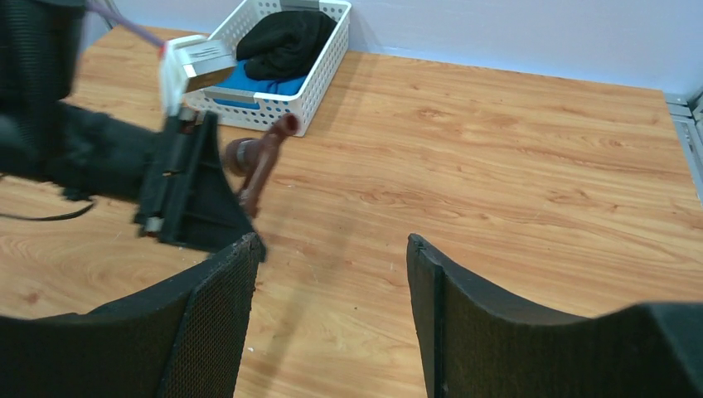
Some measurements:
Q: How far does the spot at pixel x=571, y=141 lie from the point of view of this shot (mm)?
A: 526 millimetres.
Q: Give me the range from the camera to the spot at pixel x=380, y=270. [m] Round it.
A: 0.42 metres.
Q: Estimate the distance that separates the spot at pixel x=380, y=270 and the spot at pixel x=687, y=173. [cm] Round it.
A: 44 centimetres.
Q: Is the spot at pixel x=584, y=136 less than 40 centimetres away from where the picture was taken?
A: Nope.
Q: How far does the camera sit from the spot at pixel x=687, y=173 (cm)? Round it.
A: 48 centimetres.
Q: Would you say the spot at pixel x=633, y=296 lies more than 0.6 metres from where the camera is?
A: Nope.
